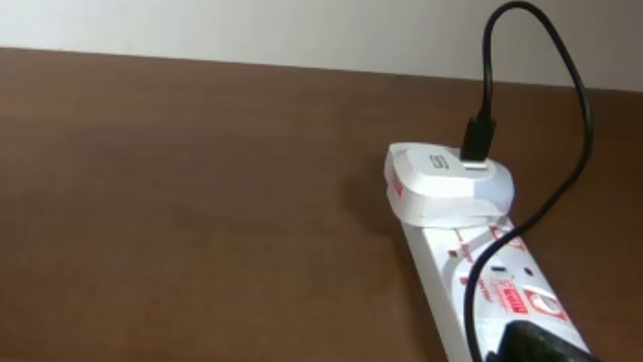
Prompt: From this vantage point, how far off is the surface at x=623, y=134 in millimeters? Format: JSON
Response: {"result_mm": 602}

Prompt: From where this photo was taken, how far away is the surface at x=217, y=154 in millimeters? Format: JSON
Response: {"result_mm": 459}

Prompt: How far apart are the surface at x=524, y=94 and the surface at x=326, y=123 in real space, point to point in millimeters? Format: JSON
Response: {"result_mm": 238}

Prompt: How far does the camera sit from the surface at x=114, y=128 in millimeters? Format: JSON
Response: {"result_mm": 467}

